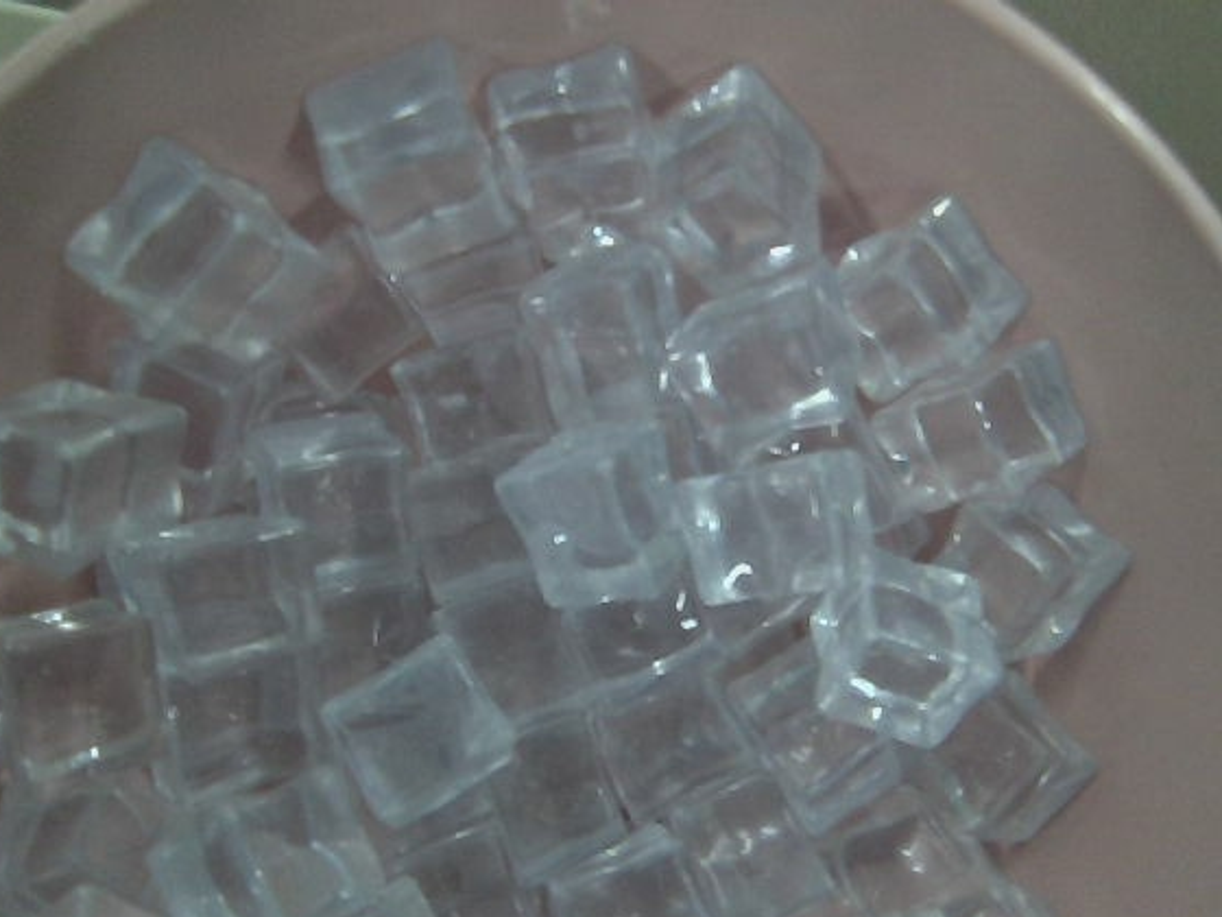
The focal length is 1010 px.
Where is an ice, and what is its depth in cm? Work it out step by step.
Location: (55, 463)
Endpoints: (62, 380), (62, 575)
Apparent span = 575 - 380 = 195 px
Physical span ≈ 2.8 cm
Depth = focal length × physical span / apparent span = 1010 × 2.8 / 195 = 14.5 cm
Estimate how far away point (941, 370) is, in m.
0.163
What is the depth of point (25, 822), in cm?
14.5
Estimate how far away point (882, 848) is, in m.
0.171
